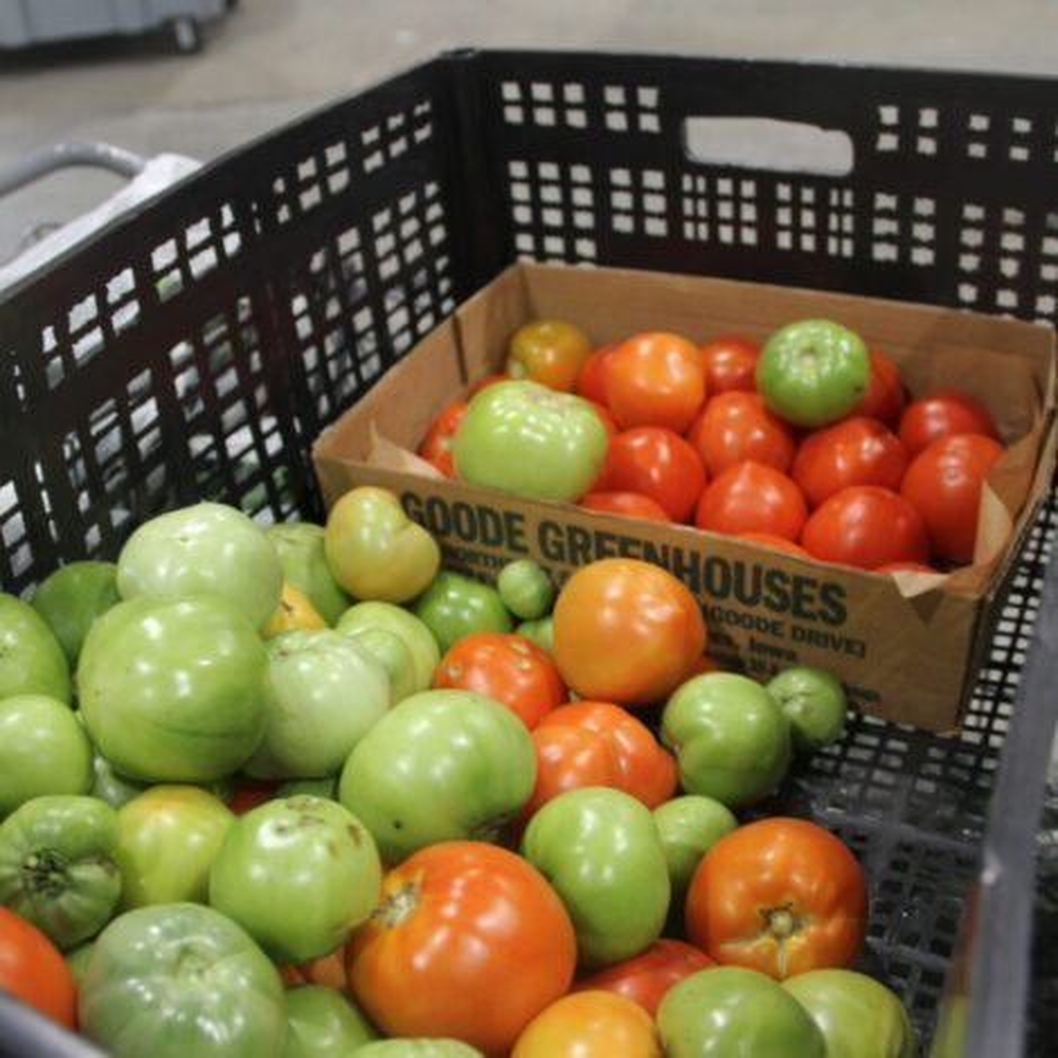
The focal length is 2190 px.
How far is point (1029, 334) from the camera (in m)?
1.177
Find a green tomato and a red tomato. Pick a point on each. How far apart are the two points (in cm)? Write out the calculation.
Green tomato: pixel (440, 773), depth ≈ 92.8 cm
Red tomato: pixel (779, 899), depth ≈ 93.3 cm
Offset across the image ≈ 15.5 cm
Depth offset = 93.3 − 92.8 = 0.5 cm
Distance = √(offset across the image² + depth offset²) = √(15.5² + 0.5²) = 15.5 cm
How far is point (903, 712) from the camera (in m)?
1.074
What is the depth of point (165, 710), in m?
0.899
